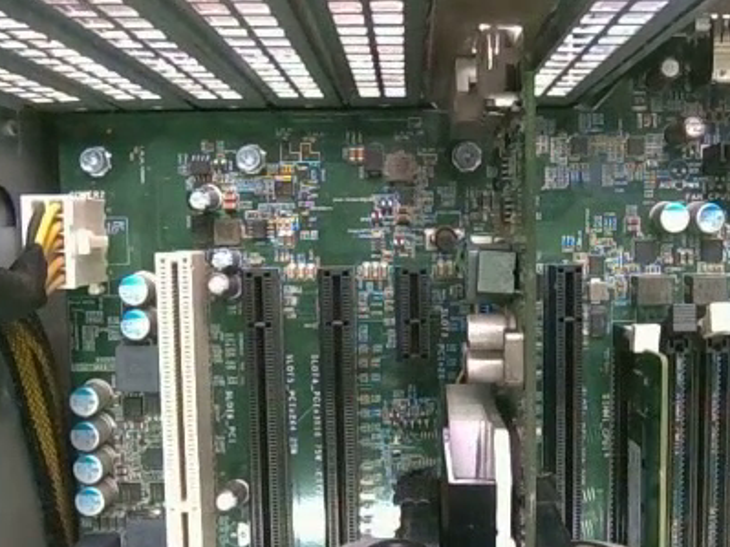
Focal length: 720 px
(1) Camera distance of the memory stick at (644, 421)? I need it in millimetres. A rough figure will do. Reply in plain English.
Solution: 176 mm.
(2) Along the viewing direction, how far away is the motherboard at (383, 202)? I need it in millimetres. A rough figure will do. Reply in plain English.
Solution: 198 mm.
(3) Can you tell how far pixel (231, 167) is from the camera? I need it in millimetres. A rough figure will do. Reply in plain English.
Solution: Somewhere near 200 mm.
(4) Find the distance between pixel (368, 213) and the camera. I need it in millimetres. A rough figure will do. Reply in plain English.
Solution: Somewhere near 198 mm.
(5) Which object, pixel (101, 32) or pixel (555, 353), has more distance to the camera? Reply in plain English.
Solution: Pixel (555, 353) is deeper.
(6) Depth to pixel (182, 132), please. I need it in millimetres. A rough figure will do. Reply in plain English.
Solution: 200 mm from the camera.
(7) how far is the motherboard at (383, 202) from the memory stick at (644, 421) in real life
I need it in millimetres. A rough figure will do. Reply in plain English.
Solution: Roughly 90 mm.
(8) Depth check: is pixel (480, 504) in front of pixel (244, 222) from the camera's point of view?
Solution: Yep
